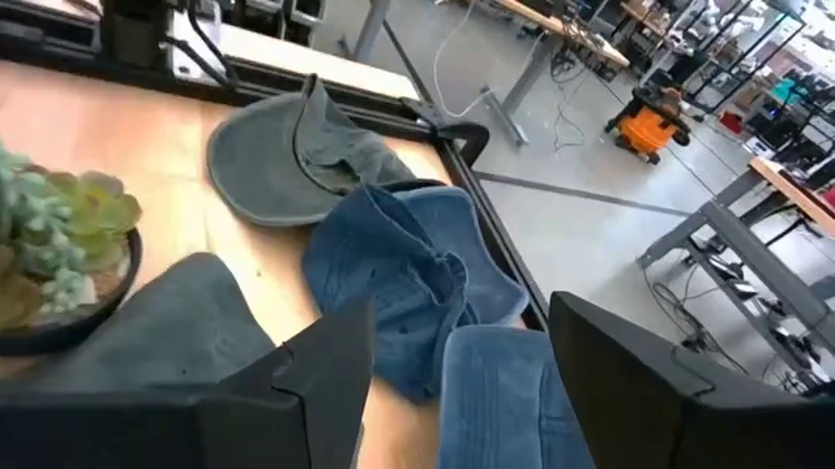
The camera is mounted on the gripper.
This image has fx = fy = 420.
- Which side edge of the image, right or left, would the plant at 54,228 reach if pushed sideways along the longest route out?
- right
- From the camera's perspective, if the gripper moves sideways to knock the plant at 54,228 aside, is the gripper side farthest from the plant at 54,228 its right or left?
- right
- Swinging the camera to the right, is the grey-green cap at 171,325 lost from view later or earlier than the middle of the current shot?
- earlier
